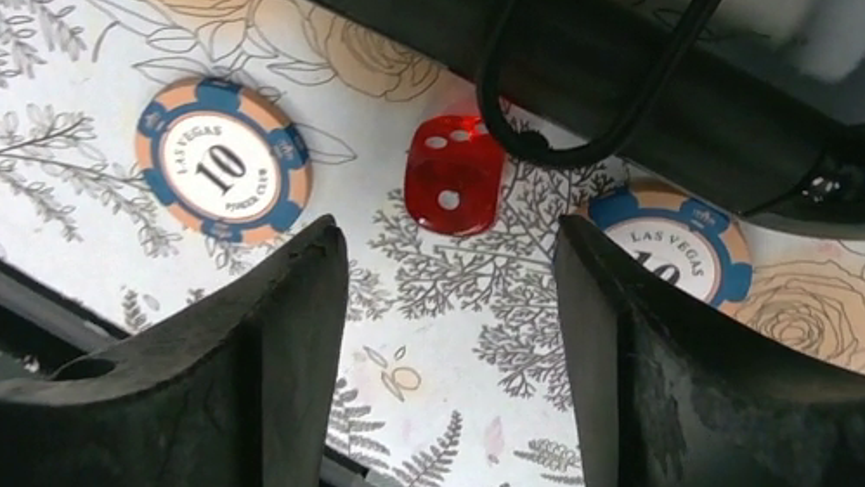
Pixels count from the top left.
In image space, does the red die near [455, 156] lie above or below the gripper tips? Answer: above
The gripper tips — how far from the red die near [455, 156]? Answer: ~19 mm
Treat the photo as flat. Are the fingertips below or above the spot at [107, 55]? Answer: below
